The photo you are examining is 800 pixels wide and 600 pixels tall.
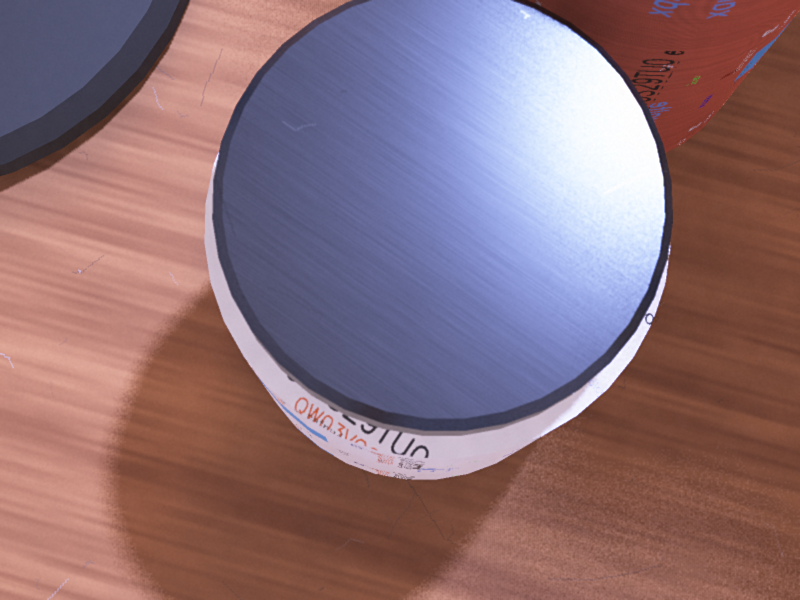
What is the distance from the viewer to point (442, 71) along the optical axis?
0.24 metres

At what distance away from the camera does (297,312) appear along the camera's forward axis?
0.750 ft

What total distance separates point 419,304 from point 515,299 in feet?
0.06

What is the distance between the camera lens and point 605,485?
0.34 m

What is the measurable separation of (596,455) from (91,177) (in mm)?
151

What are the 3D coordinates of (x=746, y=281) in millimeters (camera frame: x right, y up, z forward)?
(92, 5, 350)

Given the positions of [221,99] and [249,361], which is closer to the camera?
[249,361]

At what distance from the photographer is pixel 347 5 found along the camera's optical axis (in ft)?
0.79

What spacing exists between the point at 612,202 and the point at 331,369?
58mm

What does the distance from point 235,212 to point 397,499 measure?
0.13 meters

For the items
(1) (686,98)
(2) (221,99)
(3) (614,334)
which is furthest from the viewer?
(2) (221,99)

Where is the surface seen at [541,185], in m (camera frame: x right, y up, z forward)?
(0.025, 0.020, 0.233)

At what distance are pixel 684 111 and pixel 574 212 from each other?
90 millimetres

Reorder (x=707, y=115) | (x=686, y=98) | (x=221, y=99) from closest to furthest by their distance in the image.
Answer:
(x=686, y=98) → (x=707, y=115) → (x=221, y=99)

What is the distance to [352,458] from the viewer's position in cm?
30.1

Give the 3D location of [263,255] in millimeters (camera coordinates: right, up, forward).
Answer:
(-24, 8, 230)

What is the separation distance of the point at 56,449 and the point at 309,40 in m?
0.15

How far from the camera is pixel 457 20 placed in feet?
0.78

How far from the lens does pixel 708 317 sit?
0.35 meters

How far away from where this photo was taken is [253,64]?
35.7 cm

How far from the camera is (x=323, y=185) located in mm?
233

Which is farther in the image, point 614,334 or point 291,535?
point 291,535
